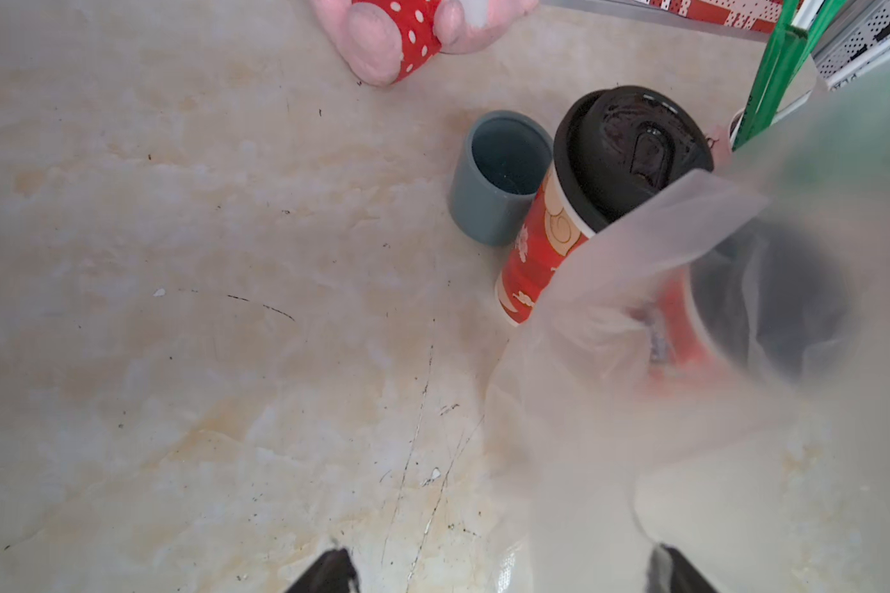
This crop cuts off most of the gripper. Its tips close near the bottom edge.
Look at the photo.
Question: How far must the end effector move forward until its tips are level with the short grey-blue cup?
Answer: 31.7 cm.

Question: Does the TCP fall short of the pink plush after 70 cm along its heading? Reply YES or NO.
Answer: NO.

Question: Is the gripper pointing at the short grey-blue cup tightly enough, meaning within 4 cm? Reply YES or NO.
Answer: NO.

